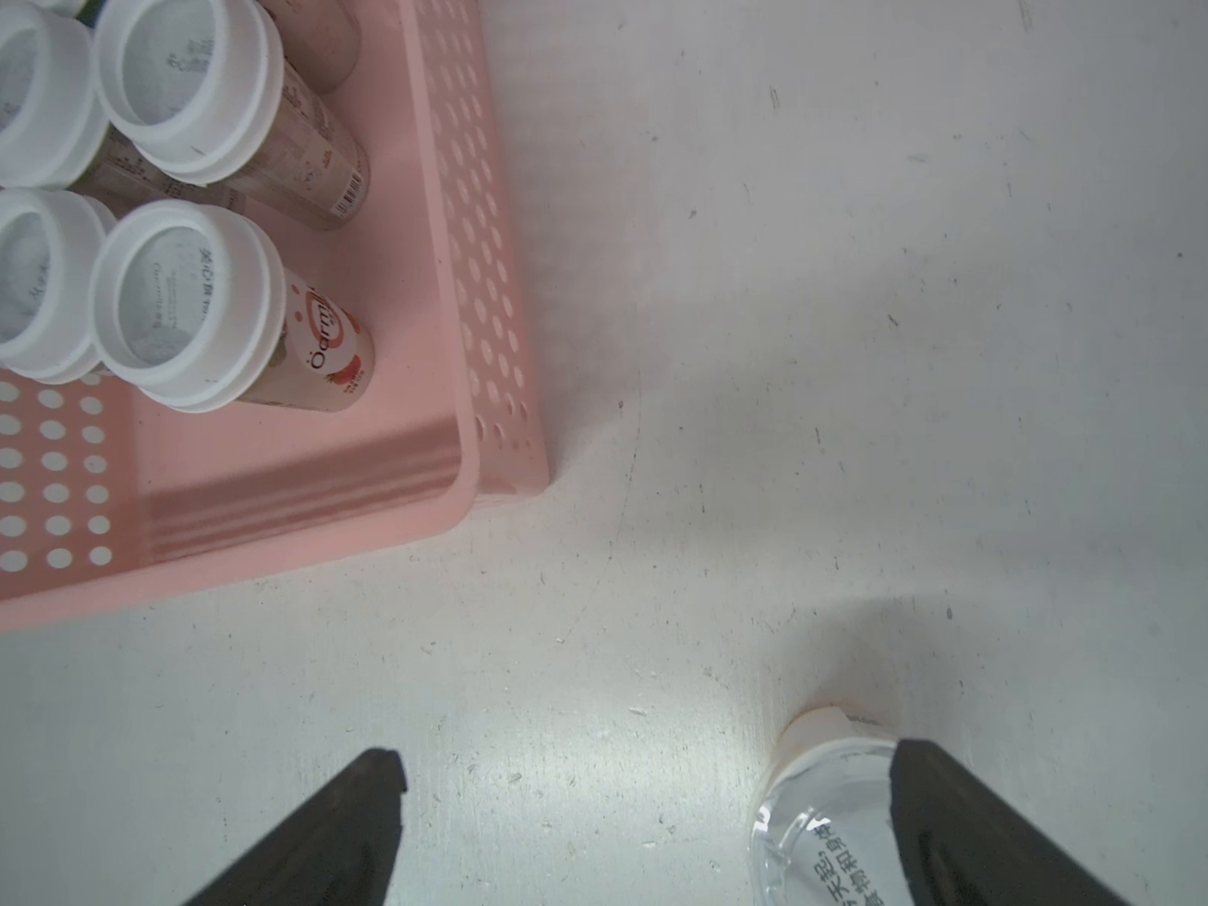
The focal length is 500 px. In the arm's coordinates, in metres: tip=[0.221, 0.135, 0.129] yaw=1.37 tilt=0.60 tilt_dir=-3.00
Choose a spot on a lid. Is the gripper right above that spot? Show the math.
Lid: at (30, 240)
Spot straight below the gripper: (687, 632)
Gap right in the picture ~ -0.255 m
Gap up in the picture ~ 0.147 m
Picture right, in the arm's axes = (cos(yaw), sin(yaw)) = (cos(1.37), sin(1.37)) = (0.199, 0.980)
Picture up, in the arm's axes = (-sin(yaw), cos(yaw)) = (-0.980, 0.199)
Move = gap right * picture right + gap up * picture up = -0.255 * (0.199, 0.980) + 0.147 * (-0.980, 0.199) = (-0.195, -0.221) m
Goal = tip + move = (0.221, 0.135) + (-0.195, -0.221) = (0.026, -0.086) m
Distance to move = sqrt((-0.195)**2 + (-0.221)**2) = 0.295 m
Lined up (within 0.02 m)? 0.295 >= 0.02, so no
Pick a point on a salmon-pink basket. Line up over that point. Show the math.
Salmon-pink basket: at (75, 501)
Spot straight below the gripper: (687, 632)
Gap right in the picture ~ -0.298 m
Gap up in the picture ~ 0.051 m
Picture right, in the arm's axes = (cos(yaw), sin(yaw)) = (cos(1.37), sin(1.37)) = (0.199, 0.980)
Picture up, in the arm's axes = (-sin(yaw), cos(yaw)) = (-0.980, 0.199)
Move = gap right * picture right + gap up * picture up = -0.298 * (0.199, 0.980) + 0.051 * (-0.980, 0.199) = (-0.109, -0.282) m
Goal = tip + move = (0.221, 0.135) + (-0.109, -0.282) = (0.112, -0.147) m
Distance to move = sqrt((-0.109)**2 + (-0.282)**2) = 0.302 m
Lined up before the move (within 0.02 m)? 0.302 >= 0.02, so no
